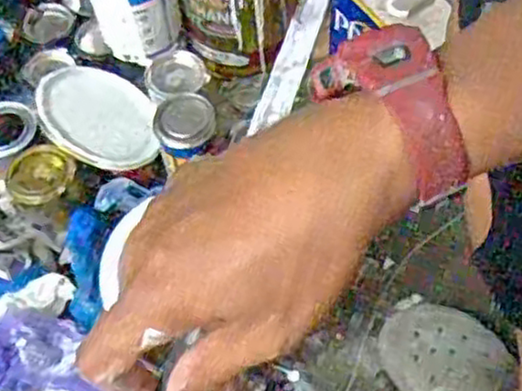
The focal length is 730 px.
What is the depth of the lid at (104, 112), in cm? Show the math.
Edge pixels: (35, 109), (155, 109)
Real size ≈ 14.1 cm
Size in pixels = 155 − 35 = 120 px
Depth = focal length × real size ÷ size in pixels = 730 × 14.1 ÷ 120 = 85.8 cm
